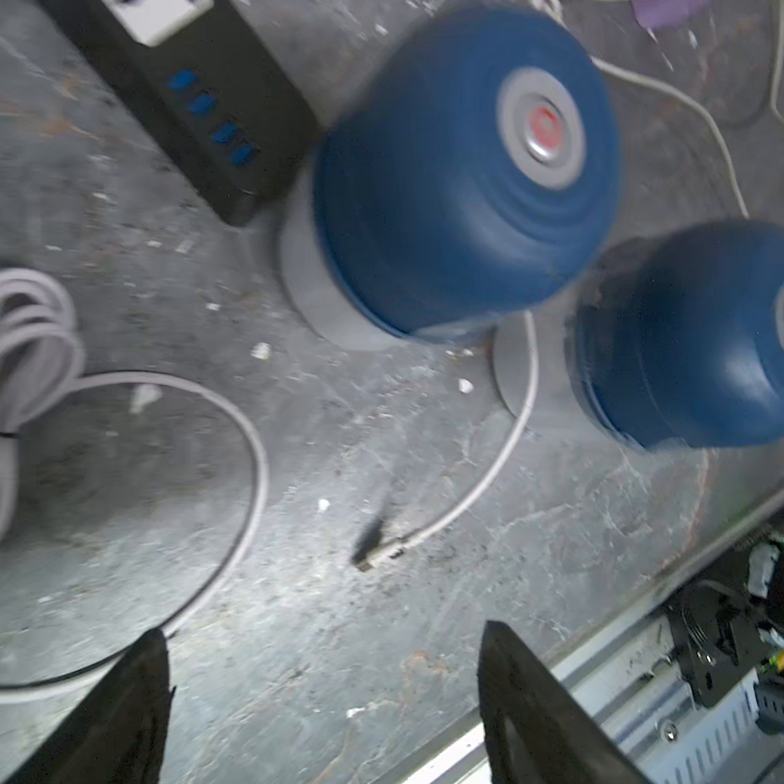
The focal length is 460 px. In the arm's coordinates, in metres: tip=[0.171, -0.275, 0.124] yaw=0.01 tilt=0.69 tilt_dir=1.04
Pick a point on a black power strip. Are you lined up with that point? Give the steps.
Black power strip: at (182, 59)
Where the gripper would land if lowered vertically: (225, 552)
Offset right in the picture ≈ -0.026 m
Offset up in the picture ≈ 0.173 m
Picture right, in the arm's axes = (cos(yaw), sin(yaw)) = (cos(0.01), sin(0.01)) = (1.000, 0.010)
Picture up, in the arm's axes = (-sin(yaw), cos(yaw)) = (-0.010, 1.000)
Move = offset right · picture right + offset up · picture up = -0.026 · (1.000, 0.010) + 0.173 · (-0.010, 1.000) = (-0.028, 0.173) m
Goal = tip + move = (0.171, -0.275) + (-0.028, 0.173) = (0.143, -0.102) m
Distance to move = √((-0.028)² + 0.173²) = 0.175 m
Lined up (within 0.02 m)? 0.175 ≥ 0.02, so no
